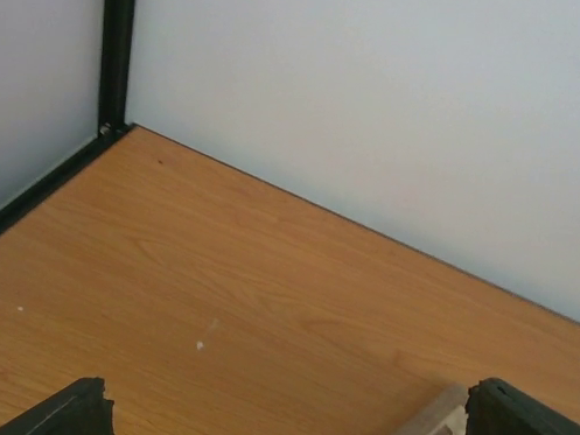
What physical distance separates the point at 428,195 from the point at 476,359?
22.3cm

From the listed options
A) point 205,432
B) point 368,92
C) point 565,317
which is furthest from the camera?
point 565,317

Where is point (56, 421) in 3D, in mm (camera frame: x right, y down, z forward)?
(-38, 33, 71)

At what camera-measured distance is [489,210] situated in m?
0.617

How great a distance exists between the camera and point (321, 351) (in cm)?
46.6

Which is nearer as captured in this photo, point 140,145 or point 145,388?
point 145,388

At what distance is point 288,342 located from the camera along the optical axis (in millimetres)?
461

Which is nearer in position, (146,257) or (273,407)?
(273,407)

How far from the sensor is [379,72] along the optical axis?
1.807ft

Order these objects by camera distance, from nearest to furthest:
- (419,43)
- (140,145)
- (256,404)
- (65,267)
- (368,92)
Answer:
1. (256,404)
2. (65,267)
3. (419,43)
4. (368,92)
5. (140,145)

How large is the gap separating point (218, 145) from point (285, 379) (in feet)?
1.201

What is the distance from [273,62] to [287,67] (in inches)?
0.72

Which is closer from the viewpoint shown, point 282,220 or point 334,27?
point 334,27

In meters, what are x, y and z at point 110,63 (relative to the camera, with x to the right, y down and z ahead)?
(-0.237, -0.203, 0.608)

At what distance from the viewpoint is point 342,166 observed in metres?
0.634

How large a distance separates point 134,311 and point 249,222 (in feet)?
0.651

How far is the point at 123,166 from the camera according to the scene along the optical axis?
57.9 centimetres

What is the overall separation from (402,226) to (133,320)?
40.4 cm

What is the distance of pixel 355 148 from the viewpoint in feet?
2.017

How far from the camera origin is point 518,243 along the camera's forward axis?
24.97 inches

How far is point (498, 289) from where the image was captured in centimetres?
65.2

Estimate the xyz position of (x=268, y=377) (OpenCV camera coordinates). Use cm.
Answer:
(-2.0, 15.1, 42.3)

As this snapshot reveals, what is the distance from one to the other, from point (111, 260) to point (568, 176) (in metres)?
0.543
